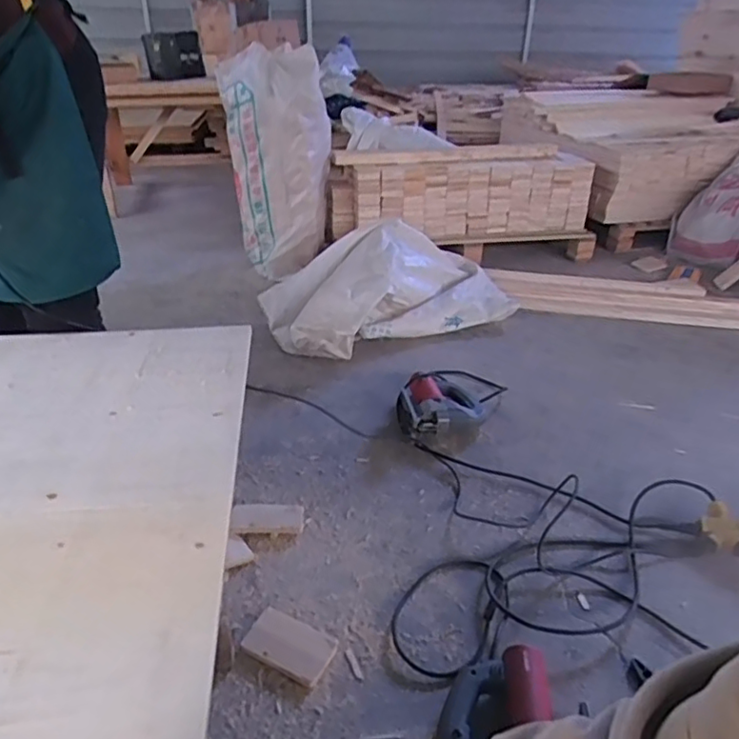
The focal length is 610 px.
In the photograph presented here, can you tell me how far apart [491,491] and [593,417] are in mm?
426

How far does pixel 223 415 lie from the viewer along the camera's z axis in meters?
0.908

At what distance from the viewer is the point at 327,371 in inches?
67.94

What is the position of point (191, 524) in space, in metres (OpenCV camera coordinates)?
(-0.208, 0.181, 0.716)

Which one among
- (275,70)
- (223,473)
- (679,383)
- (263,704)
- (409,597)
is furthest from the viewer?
(275,70)

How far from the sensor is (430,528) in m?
1.217

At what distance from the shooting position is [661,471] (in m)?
1.321

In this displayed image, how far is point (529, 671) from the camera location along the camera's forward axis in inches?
35.45

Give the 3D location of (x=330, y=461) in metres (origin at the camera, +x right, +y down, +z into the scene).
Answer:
(-0.088, 0.209, 1.390)

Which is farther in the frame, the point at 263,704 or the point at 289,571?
the point at 289,571

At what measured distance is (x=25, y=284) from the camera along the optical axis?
106.4cm

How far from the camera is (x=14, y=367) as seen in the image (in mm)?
1007

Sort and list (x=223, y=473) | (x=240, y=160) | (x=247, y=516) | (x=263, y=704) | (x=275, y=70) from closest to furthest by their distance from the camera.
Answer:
(x=223, y=473)
(x=263, y=704)
(x=247, y=516)
(x=275, y=70)
(x=240, y=160)

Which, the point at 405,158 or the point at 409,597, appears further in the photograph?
the point at 405,158

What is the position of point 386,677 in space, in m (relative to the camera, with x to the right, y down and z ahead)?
(0.026, 0.475, 0.942)

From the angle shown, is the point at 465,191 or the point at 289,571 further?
the point at 465,191

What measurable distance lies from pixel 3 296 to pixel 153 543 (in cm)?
65.8

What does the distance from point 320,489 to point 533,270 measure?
1274mm

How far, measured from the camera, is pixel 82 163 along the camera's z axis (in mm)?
1027

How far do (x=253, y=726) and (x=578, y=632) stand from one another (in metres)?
0.529

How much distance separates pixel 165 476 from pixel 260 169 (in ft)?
4.954

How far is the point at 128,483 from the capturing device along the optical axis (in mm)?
782

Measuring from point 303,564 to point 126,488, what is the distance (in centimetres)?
46.7
